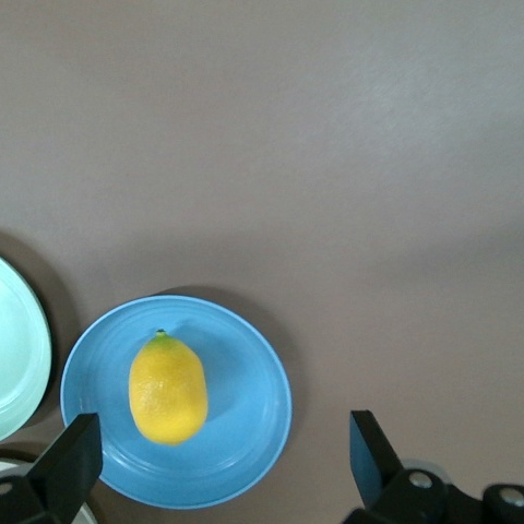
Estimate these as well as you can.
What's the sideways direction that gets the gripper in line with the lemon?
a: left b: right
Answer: a
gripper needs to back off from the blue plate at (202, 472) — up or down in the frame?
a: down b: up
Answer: b
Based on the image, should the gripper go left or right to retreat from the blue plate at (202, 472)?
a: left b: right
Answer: b
